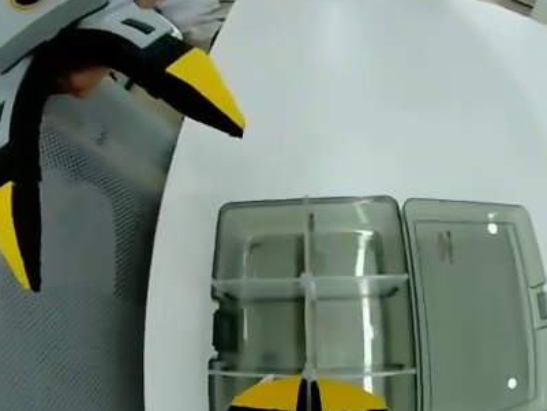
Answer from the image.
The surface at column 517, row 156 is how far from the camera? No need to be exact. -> Roughly 9 in
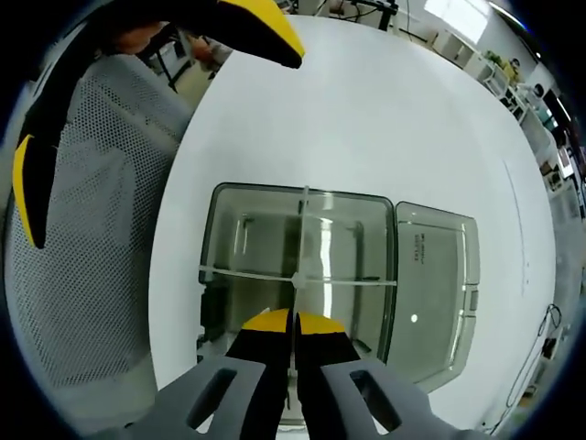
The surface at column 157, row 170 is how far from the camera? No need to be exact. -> Roughly 8 in
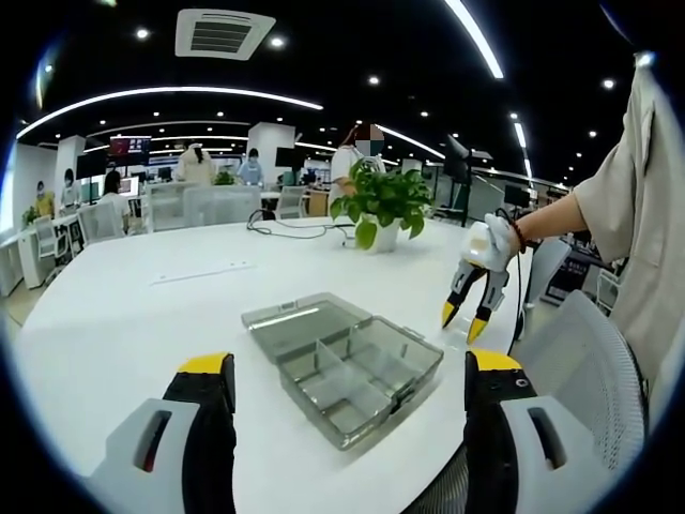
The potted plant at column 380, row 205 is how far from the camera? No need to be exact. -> Roughly 28 in
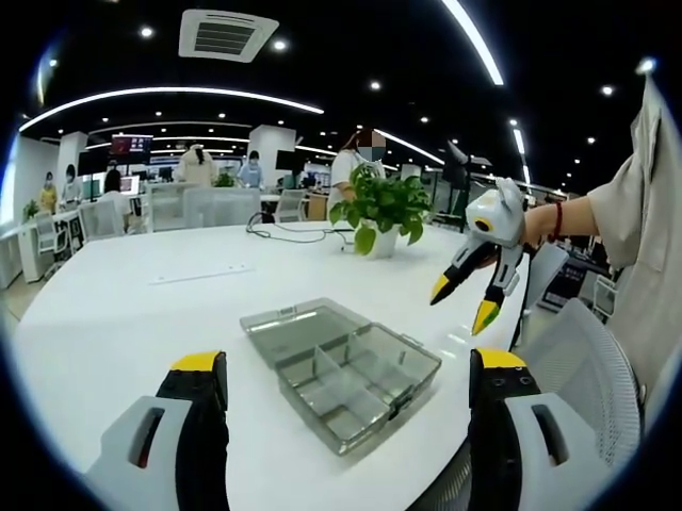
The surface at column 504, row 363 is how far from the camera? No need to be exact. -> Roughly 3 in
